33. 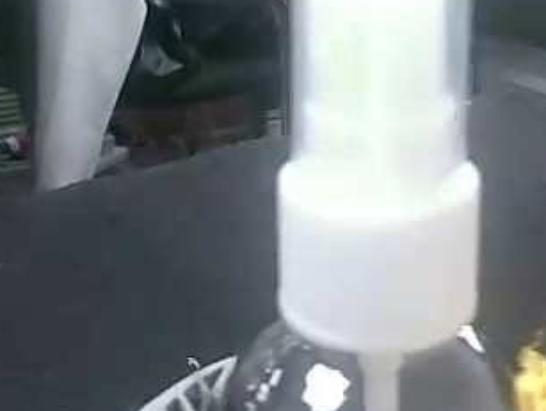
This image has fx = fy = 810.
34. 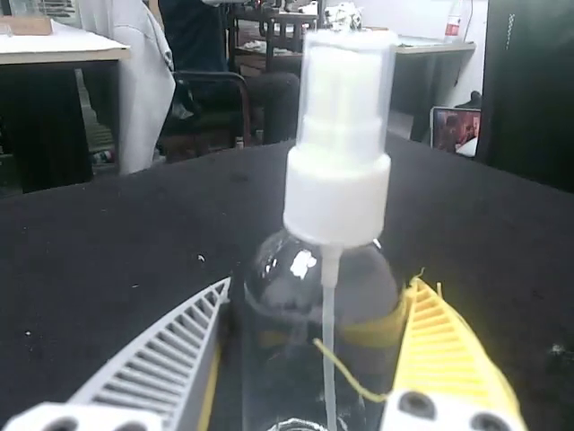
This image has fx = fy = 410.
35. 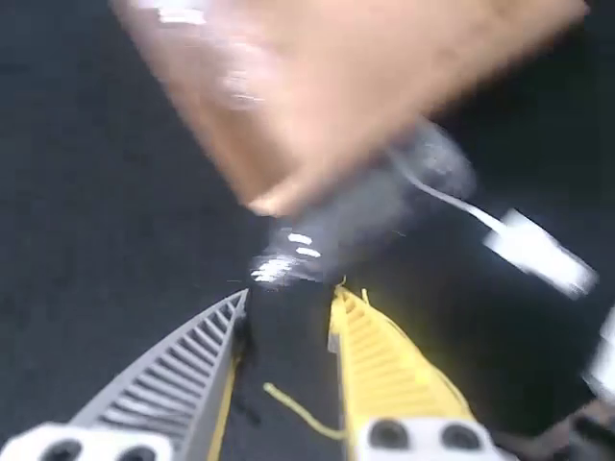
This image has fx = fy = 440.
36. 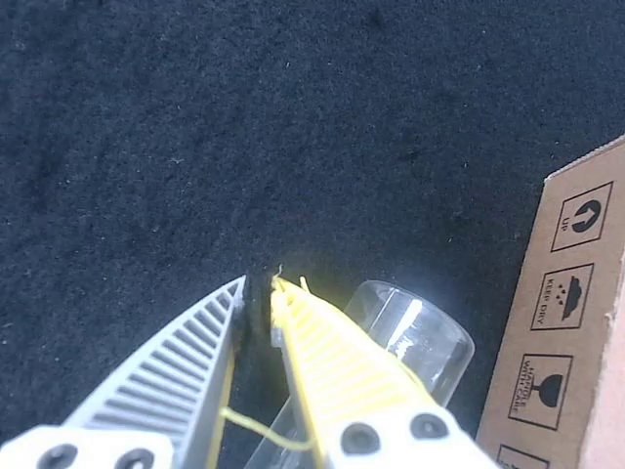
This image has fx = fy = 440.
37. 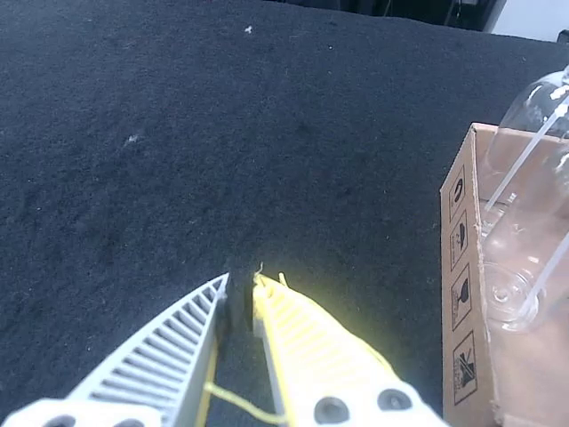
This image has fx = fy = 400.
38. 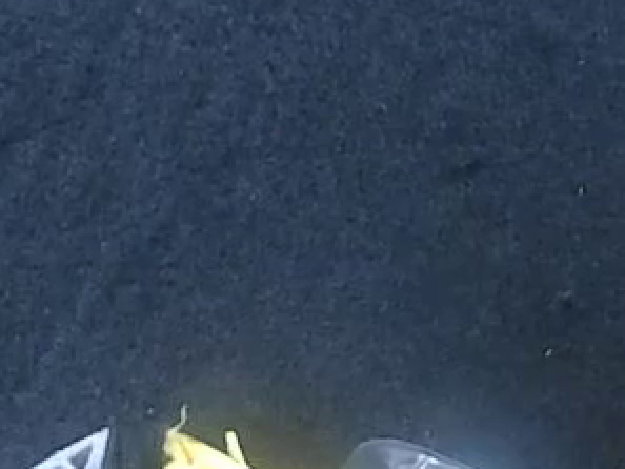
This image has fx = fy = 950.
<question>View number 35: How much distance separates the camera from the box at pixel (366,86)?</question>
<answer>It's 246 mm away.</answer>
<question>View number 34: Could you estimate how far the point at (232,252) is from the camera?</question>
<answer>I'd estimate 269 mm.</answer>
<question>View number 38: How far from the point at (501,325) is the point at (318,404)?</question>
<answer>That's roughly 39 mm.</answer>
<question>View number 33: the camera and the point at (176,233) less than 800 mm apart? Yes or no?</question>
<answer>Yes</answer>
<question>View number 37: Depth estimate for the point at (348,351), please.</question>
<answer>That's 90 mm.</answer>
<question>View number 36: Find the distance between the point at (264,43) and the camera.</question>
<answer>The depth is 191 mm.</answer>
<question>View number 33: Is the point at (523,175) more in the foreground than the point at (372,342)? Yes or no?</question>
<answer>No</answer>
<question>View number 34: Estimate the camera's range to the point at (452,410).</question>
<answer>About 73 mm.</answer>
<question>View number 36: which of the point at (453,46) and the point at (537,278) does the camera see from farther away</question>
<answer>I think the point at (453,46).</answer>
